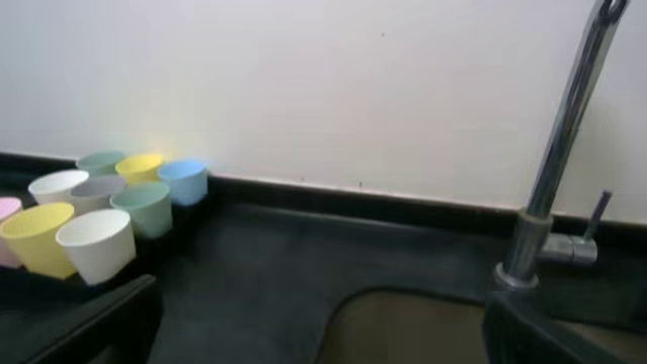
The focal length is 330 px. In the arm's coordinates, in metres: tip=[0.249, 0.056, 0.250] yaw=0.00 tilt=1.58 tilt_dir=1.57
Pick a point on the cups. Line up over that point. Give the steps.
Cups: at (96, 243)
Spot straight below the gripper: below the picture
Error right in the picture ≈ -0.264 m
Error up in the picture ≈ 0.216 m
Picture right, in the arm's axes = (cos(yaw), sin(yaw)) = (cos(0.00), sin(0.00)) = (1.000, 0.000)
Picture up, in the arm's axes = (-sin(yaw), cos(yaw)) = (0.000, 1.000)
Move = error right · picture right + error up · picture up = -0.264 · (1.000, 0.000) + 0.216 · (0.000, 1.000) = (-0.264, 0.216) m
Target = tip + move = (0.249, 0.056) + (-0.264, 0.216) = (-0.015, 0.272) m
Distance to move = √((-0.264)² + 0.216²) = 0.341 m
Lined up already (within 0.02 m)? 0.341 ≥ 0.02, so no
